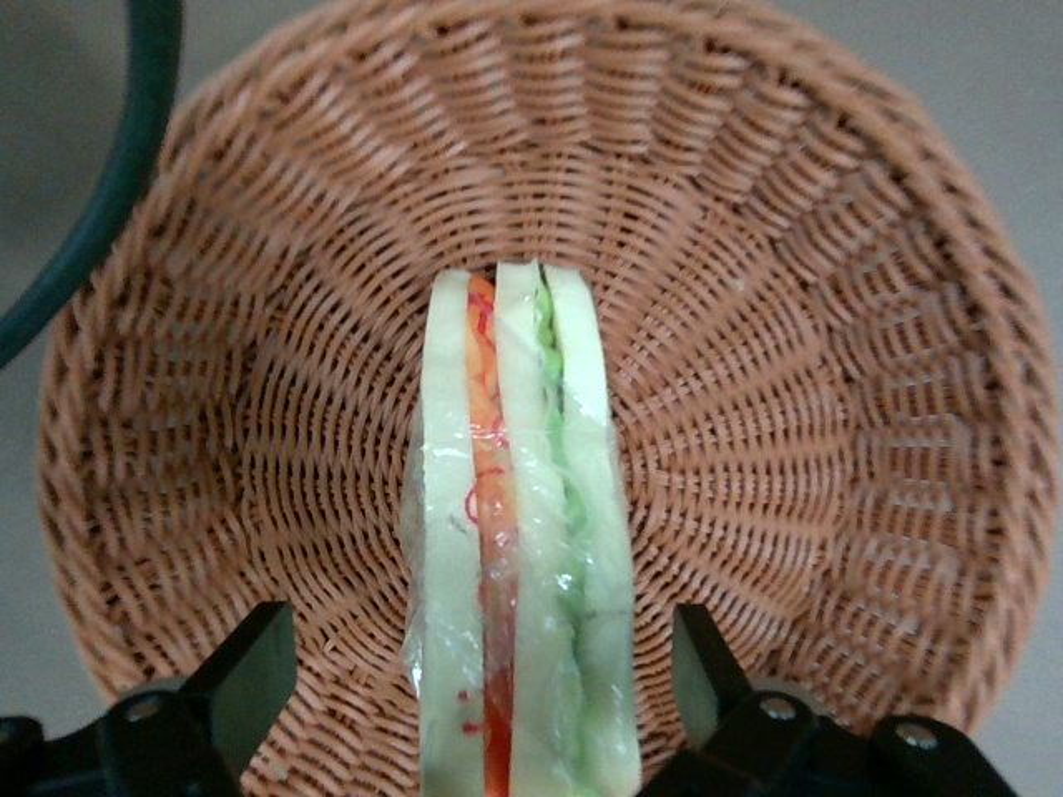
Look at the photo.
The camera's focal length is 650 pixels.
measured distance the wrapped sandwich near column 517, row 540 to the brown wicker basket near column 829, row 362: 5.3in
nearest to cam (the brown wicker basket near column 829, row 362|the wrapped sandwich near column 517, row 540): The wrapped sandwich
